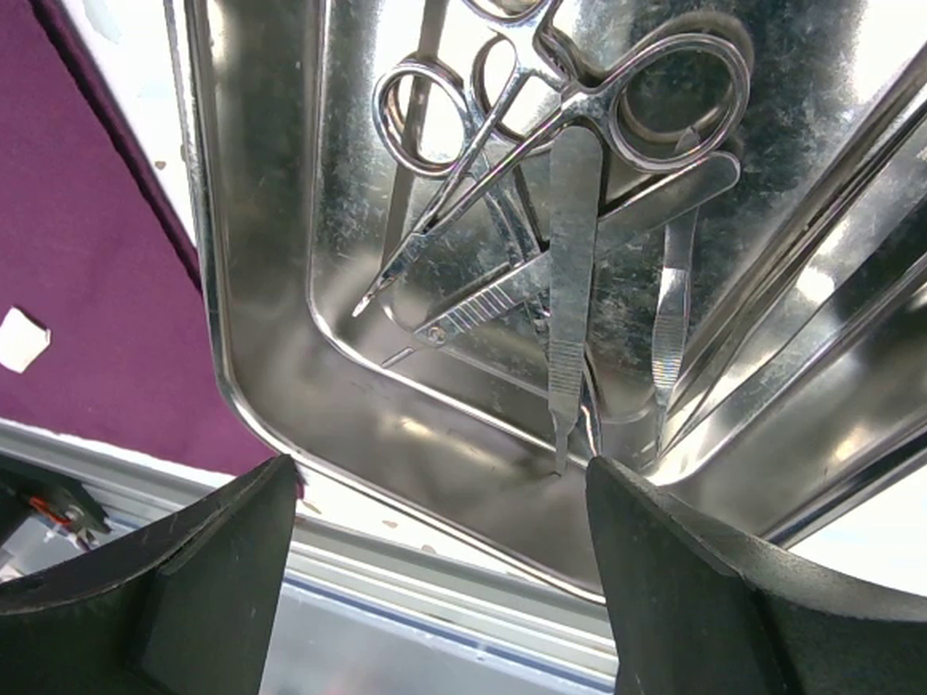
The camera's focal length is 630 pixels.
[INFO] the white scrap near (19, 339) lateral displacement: 226 mm to the left.
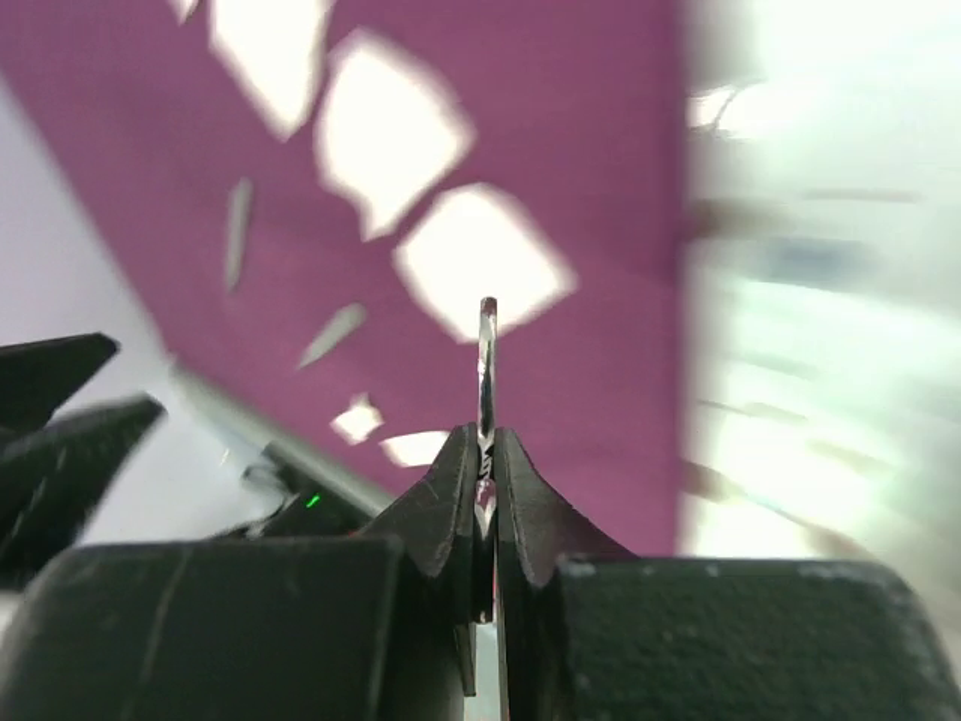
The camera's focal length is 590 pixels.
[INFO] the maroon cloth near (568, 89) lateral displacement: 21 mm to the right.
